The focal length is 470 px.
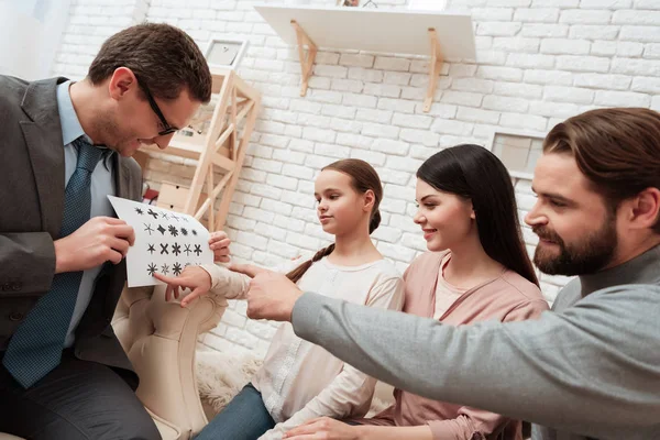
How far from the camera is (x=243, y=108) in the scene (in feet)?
9.15

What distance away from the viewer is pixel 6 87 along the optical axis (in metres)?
1.11

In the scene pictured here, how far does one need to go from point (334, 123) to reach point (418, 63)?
550 mm

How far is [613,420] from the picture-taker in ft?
2.42

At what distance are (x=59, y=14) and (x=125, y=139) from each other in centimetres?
253

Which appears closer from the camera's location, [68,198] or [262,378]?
[68,198]

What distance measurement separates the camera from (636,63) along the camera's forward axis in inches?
83.1

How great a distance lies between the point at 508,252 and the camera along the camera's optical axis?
50.6 inches

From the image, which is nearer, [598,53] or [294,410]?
[294,410]

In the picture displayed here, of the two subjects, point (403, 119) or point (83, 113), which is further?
point (403, 119)

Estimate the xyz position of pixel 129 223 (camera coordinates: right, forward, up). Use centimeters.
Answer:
(-51, 120, -1)

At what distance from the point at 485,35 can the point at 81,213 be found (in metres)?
2.05

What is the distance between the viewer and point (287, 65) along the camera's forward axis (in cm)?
282

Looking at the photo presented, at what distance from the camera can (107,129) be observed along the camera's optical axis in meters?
1.20

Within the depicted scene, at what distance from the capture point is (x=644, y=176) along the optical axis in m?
0.83

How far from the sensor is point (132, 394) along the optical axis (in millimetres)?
1260

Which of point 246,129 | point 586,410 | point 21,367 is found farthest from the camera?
point 246,129

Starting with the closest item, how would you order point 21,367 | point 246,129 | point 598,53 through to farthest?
1. point 21,367
2. point 598,53
3. point 246,129

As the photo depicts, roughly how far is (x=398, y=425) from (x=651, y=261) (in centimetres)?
72

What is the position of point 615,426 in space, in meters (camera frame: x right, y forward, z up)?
(0.46, 0.77, -0.33)

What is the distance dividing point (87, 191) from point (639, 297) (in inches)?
47.8

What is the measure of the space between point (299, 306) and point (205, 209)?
1895mm

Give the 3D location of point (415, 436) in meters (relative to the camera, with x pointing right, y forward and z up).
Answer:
(0.19, 1.05, -0.48)
